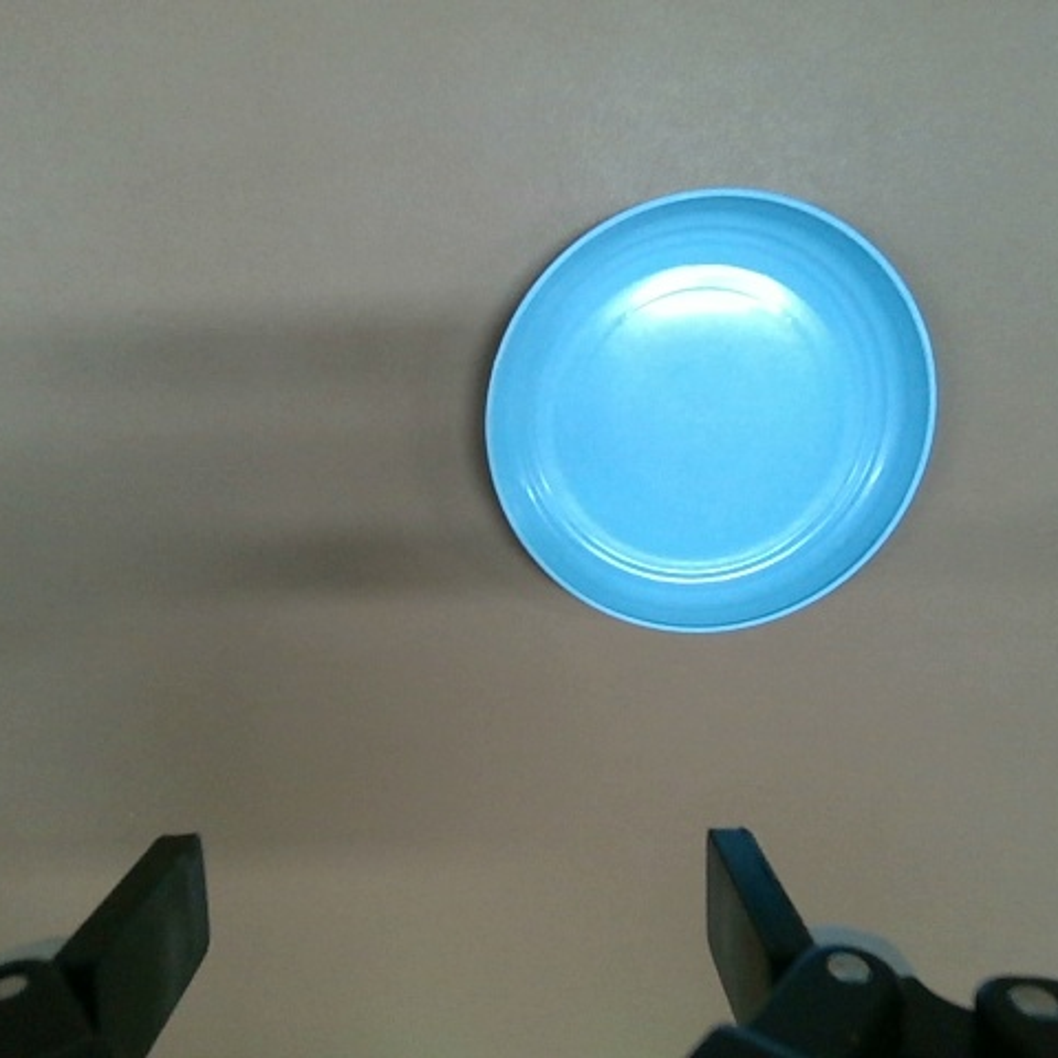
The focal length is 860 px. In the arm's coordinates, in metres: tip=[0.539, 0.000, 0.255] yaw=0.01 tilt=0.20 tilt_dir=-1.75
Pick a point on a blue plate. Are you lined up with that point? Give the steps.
Blue plate: at (713, 408)
Going straight down, the gripper lands at: (503, 506)
Offset right in the image ≈ 0.097 m
Offset up in the image ≈ 0.040 m
Image right, in the arm's axes = (cos(yaw), sin(yaw)) = (cos(0.01), sin(0.01)) = (1.000, 0.010)
Image up, in the arm's axes = (-sin(yaw), cos(yaw)) = (-0.010, 1.000)
Move = offset right * image right + offset up * image up = 0.097 * (1.000, 0.010) + 0.040 * (-0.010, 1.000) = (0.097, 0.041) m
New position = tip + move = (0.539, 0.000) + (0.097, 0.041) = (0.636, 0.041) m
Distance to move = sqrt(0.097^2 + 0.041^2) = 0.105 m
Lined up (within 0.02 m)? 0.105 >= 0.02, so no
